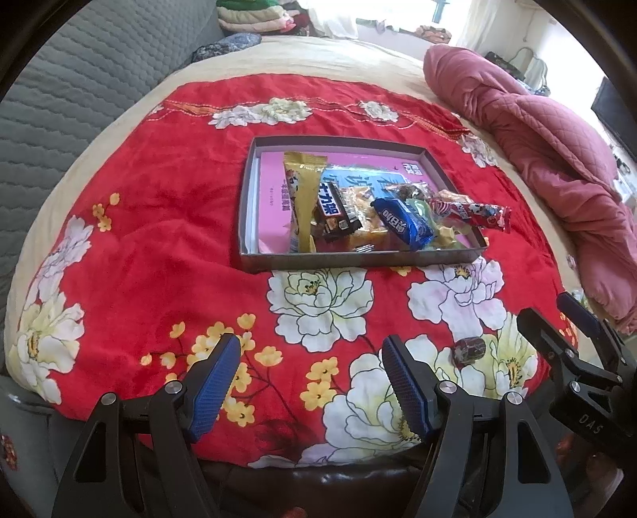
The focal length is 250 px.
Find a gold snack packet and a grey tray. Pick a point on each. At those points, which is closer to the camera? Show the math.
Gold snack packet: at (303, 169), depth ≈ 20.6 cm
Grey tray: at (253, 261), depth ≈ 22.8 cm
Depths: 20.6 < 22.8
Answer: gold snack packet
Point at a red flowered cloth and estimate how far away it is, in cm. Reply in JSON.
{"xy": [140, 285], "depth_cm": 21.3}
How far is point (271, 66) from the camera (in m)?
0.608
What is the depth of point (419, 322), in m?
0.236
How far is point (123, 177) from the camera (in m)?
0.279
